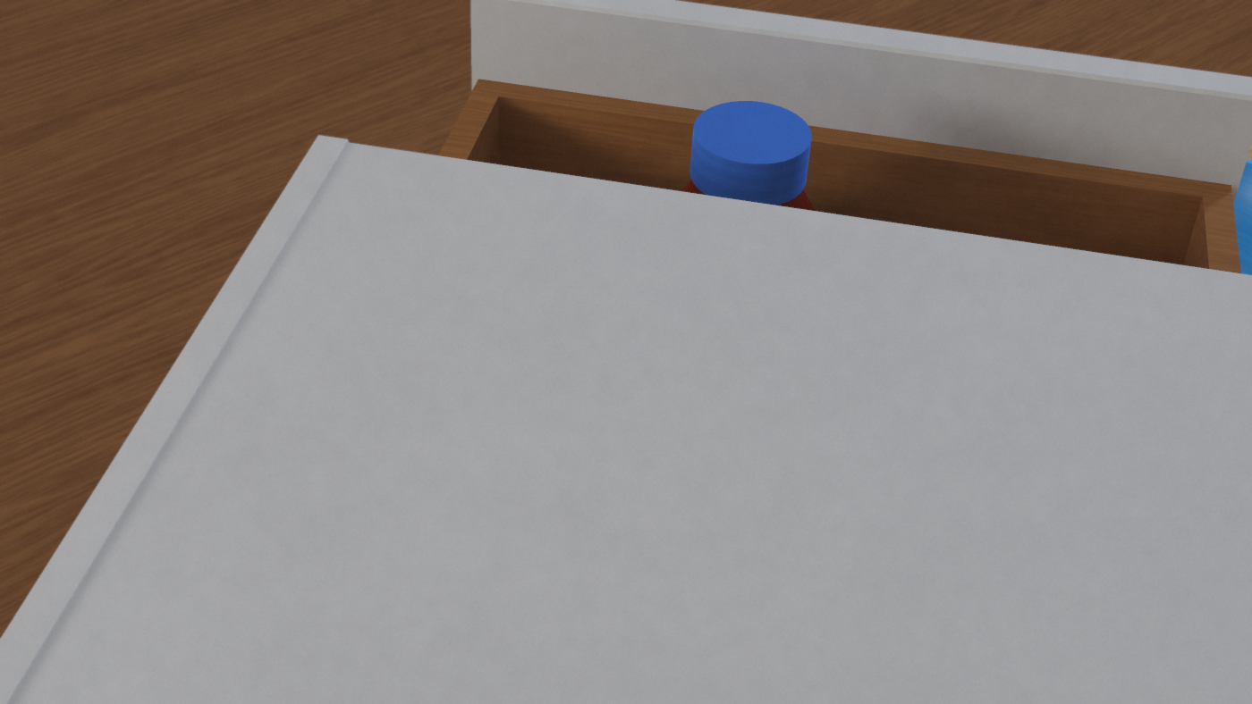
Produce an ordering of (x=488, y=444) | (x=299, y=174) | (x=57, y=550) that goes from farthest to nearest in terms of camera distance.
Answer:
(x=299, y=174)
(x=488, y=444)
(x=57, y=550)

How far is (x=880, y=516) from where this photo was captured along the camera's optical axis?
1.098 ft

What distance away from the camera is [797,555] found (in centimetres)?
32.6

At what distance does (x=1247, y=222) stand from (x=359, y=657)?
2.412 ft

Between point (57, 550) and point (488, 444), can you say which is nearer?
point (57, 550)

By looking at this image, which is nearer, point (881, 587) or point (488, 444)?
point (881, 587)

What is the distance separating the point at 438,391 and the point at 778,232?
0.301ft

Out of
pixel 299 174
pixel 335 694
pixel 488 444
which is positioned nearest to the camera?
pixel 335 694

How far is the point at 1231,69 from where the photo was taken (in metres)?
2.883

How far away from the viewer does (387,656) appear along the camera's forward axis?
0.303 metres

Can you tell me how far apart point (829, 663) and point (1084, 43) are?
2.770m

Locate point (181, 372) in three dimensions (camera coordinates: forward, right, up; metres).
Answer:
(0.358, -0.088, -0.004)

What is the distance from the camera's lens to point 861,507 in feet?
1.104

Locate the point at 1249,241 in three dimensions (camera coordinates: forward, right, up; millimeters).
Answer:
(929, 319, 56)

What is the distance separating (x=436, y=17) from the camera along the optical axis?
2.903 meters

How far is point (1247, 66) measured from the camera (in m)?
2.891

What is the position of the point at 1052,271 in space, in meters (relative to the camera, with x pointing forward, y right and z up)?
(0.398, 0.093, 0.018)

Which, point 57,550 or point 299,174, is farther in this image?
point 299,174

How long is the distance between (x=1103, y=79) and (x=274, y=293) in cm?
23.4

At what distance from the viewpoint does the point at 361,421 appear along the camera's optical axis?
34.9 cm

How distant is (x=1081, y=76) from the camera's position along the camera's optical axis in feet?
1.590

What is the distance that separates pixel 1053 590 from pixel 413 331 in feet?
0.450

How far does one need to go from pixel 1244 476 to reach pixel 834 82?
0.627 feet
